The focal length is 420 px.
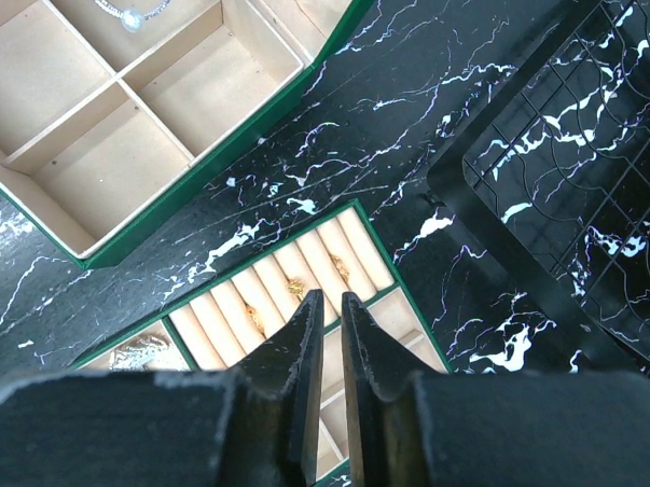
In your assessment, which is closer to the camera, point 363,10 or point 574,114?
point 363,10

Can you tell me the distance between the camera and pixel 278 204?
0.995 ft

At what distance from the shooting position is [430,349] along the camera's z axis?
30.9 centimetres

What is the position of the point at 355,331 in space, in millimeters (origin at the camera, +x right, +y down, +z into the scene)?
(7, 22, 103)

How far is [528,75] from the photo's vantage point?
0.915ft

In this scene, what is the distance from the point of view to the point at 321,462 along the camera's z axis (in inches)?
11.64

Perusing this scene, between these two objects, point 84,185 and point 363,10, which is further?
point 84,185

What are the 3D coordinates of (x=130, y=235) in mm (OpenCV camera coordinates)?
(-110, -5, 242)

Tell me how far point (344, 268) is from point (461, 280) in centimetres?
10.4

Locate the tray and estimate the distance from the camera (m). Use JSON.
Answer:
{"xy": [402, 306], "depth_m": 0.310}

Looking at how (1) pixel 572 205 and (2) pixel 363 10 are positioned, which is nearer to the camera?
(2) pixel 363 10

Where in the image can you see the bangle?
(130, 18)

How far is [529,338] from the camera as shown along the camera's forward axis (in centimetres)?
34.3

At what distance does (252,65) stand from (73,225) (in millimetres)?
157

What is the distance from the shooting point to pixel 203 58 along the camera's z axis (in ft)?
0.944

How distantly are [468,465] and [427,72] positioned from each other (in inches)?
13.31

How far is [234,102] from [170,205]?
0.087 metres

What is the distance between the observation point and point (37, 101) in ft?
0.879

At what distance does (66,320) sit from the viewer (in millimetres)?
275
